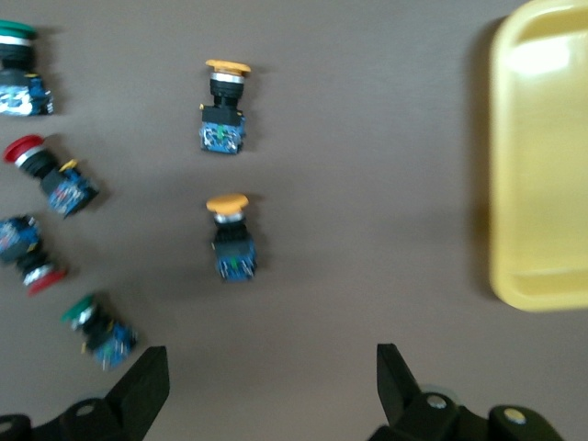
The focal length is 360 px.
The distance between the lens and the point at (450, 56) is 30.5 cm.
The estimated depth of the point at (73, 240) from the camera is 37.3 cm.
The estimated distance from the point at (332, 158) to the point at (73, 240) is 28.3 cm.
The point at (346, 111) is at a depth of 32.3 cm.
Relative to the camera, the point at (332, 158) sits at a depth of 33.5 cm.
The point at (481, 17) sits 29.5 cm from the camera.
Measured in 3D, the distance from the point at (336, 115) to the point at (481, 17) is 14.3 cm.
